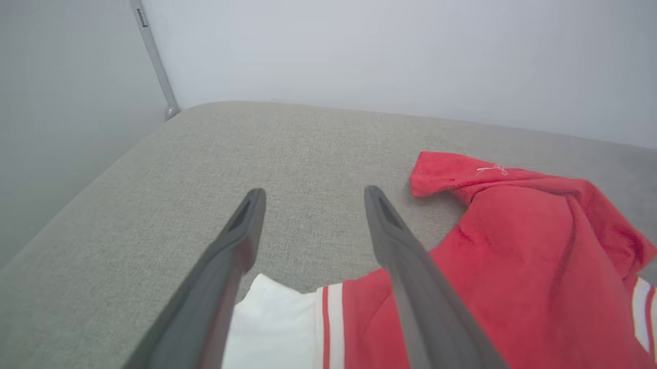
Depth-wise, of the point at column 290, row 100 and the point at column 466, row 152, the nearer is the point at column 466, row 152.
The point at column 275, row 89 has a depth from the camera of 61.3 centimeters.
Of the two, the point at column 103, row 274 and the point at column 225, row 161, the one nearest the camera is the point at column 103, row 274.
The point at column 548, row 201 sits 19.3 centimeters from the camera.
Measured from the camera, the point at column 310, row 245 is 21.9 centimeters away.
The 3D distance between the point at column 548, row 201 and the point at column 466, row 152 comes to 14.7 centimeters.
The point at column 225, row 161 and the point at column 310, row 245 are 16.3 centimeters apart.
